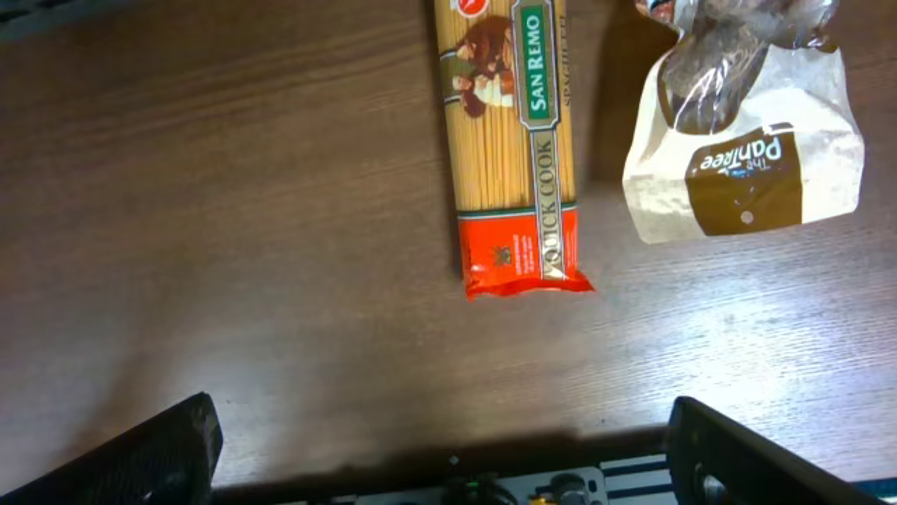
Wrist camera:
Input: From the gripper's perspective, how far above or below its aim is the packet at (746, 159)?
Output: 0.5 cm up
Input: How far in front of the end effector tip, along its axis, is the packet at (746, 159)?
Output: 21.7 cm
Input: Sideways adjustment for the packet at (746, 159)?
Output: 19.2 cm to the right
